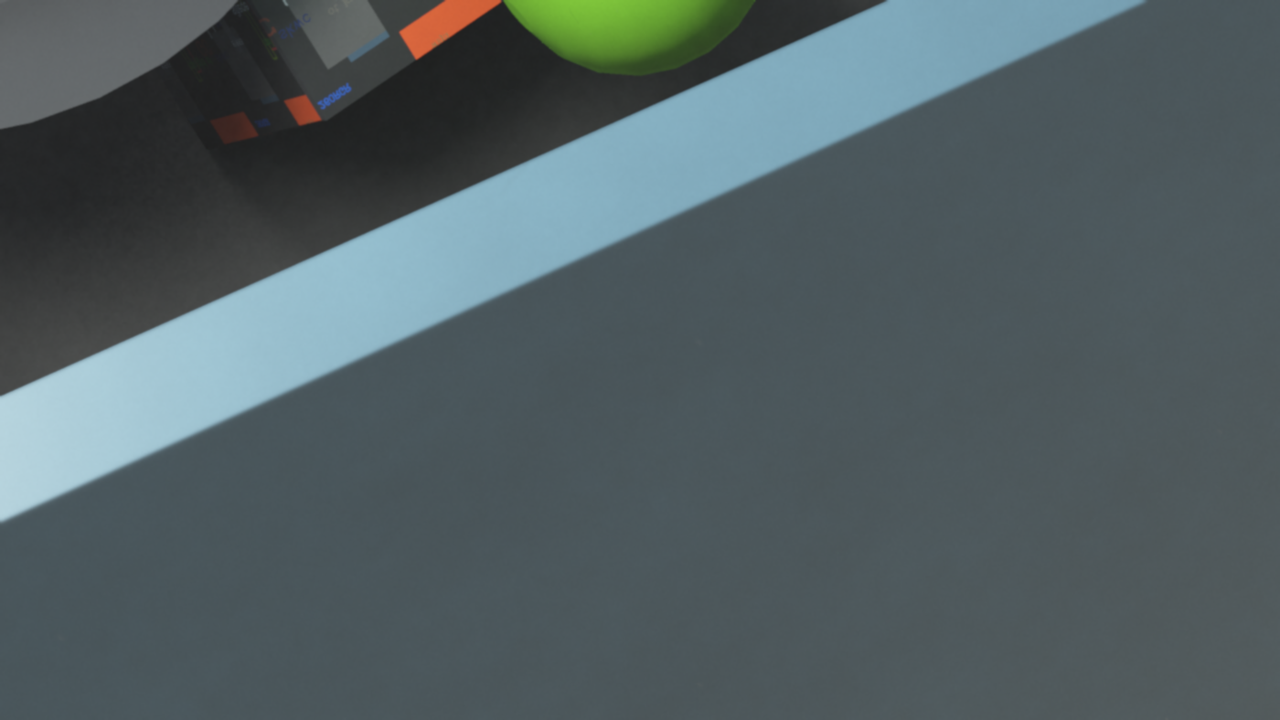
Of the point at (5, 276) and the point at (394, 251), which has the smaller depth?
The point at (394, 251).
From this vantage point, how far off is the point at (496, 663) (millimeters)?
Roughly 749 mm.
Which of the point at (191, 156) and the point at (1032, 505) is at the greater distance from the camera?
The point at (191, 156).
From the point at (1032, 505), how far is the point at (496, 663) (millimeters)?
Roughly 117 mm.
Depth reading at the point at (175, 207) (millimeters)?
Roughly 1209 mm.
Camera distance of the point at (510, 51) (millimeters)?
Roughly 1238 mm.
